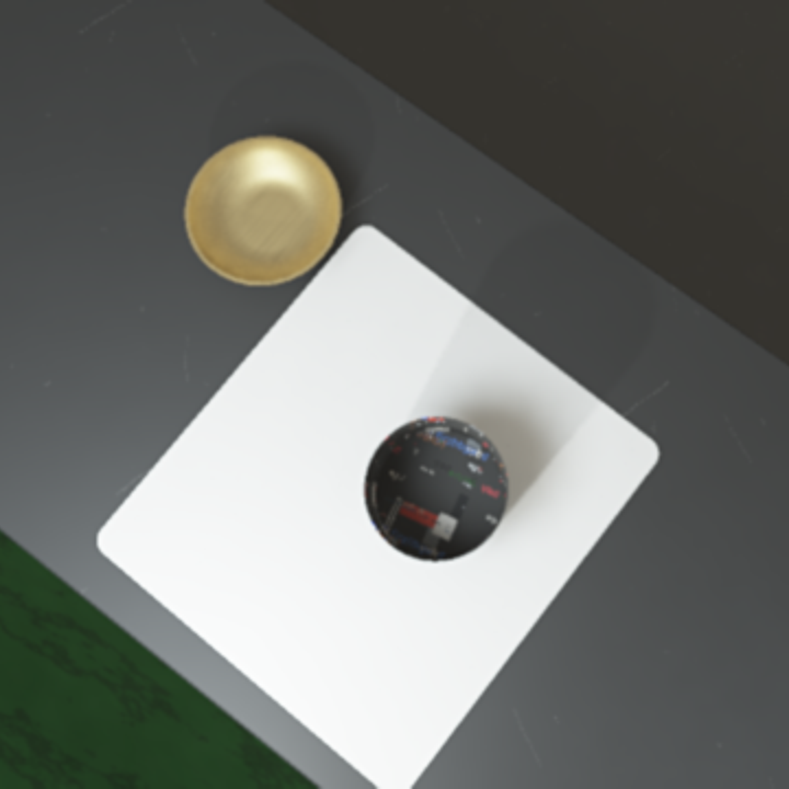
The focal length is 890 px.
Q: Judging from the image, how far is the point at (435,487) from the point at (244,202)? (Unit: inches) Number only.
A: 13.4
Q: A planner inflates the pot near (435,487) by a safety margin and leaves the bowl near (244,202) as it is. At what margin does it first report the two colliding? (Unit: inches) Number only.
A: 7.1
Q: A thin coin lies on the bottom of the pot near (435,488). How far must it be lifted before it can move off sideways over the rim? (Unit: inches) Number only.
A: 3.4
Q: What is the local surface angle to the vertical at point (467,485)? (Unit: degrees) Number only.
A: 90
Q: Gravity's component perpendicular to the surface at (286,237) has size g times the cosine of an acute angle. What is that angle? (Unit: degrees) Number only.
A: 0
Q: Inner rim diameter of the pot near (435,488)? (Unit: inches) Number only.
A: 4.7
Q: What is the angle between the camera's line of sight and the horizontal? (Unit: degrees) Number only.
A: 79
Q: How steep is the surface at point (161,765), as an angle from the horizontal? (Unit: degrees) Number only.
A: 90
